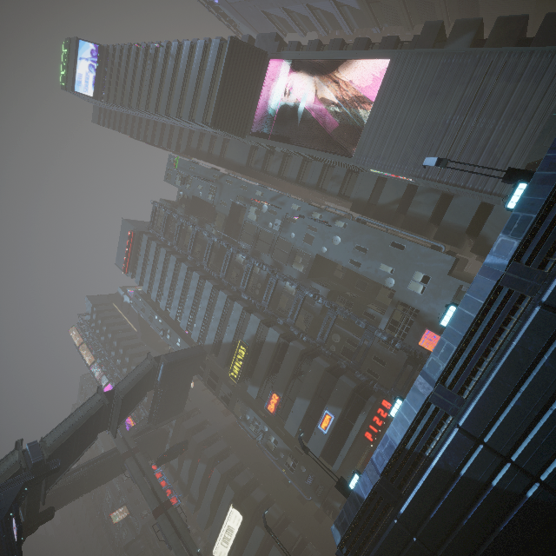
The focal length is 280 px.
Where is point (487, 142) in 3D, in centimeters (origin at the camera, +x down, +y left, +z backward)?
(-960, -1481, -1962)

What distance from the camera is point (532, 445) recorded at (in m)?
10.4

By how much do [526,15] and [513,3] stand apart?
27690 millimetres

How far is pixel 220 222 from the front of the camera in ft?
130

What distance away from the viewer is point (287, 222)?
106 feet

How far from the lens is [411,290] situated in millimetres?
24422

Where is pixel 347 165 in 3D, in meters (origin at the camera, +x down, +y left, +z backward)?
(-11.03, -6.77, -27.27)

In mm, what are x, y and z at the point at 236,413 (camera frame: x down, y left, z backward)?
(17828, 5446, -36688)

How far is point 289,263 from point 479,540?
25271 mm

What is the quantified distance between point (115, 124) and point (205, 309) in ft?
176

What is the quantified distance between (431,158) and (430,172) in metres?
8.11

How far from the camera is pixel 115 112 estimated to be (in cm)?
6197

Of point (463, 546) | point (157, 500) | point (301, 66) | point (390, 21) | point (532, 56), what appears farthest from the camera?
point (390, 21)

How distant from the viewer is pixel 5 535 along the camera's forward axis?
645 inches

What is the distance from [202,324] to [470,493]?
32.4 m

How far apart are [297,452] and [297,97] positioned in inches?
2095

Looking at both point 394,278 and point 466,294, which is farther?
point 394,278

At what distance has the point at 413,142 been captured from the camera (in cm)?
2256

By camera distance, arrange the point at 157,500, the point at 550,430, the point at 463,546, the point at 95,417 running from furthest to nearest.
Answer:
the point at 157,500 → the point at 95,417 → the point at 463,546 → the point at 550,430

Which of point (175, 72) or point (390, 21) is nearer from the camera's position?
point (175, 72)

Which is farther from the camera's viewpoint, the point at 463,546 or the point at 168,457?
the point at 168,457

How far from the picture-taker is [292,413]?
2914 cm

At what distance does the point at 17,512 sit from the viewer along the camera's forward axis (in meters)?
16.2
